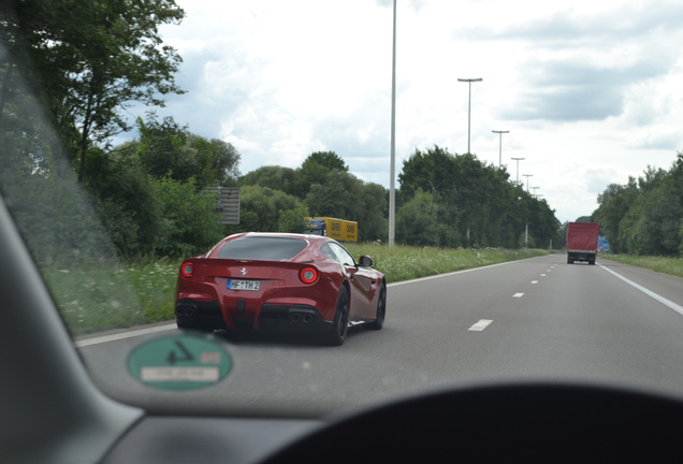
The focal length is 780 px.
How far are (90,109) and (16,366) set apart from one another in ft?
68.2

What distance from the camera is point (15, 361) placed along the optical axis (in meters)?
2.44

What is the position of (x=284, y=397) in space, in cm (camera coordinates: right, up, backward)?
(-40, -116, -545)

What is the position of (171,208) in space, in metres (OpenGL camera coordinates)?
(-7.16, 0.97, -32.84)

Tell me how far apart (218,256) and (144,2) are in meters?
12.6

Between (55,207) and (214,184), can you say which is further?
(214,184)

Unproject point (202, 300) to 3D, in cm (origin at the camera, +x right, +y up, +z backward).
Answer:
(-145, -71, -816)

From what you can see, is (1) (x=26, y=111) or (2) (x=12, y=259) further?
(1) (x=26, y=111)

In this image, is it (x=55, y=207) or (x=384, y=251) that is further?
(x=384, y=251)

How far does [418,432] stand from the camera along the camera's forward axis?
175 centimetres

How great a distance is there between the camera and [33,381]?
2473 mm

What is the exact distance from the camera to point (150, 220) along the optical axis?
26844 mm

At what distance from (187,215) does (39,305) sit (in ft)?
101

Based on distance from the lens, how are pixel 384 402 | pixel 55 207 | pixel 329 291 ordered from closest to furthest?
pixel 384 402 < pixel 329 291 < pixel 55 207

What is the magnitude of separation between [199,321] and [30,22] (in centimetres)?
993

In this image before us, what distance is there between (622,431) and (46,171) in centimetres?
1685

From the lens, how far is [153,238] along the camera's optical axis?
89.4ft

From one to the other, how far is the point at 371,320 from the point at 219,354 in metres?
8.04

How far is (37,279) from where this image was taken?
260cm

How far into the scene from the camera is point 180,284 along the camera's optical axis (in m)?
8.30

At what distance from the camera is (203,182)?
140ft

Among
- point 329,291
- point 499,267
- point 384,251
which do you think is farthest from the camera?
point 499,267

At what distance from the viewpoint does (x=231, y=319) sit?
26.7 ft
